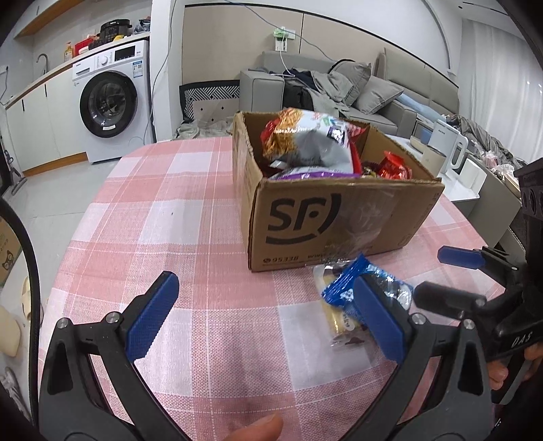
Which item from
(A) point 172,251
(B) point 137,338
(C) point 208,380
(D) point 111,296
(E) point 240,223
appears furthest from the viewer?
(E) point 240,223

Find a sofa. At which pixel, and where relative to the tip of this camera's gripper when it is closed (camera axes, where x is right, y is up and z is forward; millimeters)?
(373,92), offset (993, 1149, 1384)

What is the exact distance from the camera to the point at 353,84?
1.430 metres

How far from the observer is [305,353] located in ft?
0.479

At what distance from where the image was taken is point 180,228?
246mm

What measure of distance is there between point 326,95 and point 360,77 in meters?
0.493

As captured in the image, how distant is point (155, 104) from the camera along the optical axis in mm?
1186

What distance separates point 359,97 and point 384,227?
1.904 metres

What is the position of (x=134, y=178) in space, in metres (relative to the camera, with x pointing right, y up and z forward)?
(-0.239, 0.061, 0.322)

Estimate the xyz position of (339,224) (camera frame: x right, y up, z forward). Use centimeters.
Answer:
(6.2, -1.1, 17.0)

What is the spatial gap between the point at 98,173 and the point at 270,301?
5.597ft

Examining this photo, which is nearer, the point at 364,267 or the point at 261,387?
the point at 261,387

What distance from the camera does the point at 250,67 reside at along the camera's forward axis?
5.505 feet

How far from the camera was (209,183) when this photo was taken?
12.77 inches

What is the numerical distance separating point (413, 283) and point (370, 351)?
0.100 m

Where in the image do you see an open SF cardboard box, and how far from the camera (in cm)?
[326,220], 16.3 cm

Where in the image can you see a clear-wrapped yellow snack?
(339, 319)

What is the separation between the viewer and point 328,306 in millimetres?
166

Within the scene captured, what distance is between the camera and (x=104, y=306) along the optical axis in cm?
14.9

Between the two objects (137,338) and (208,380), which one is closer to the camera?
(137,338)
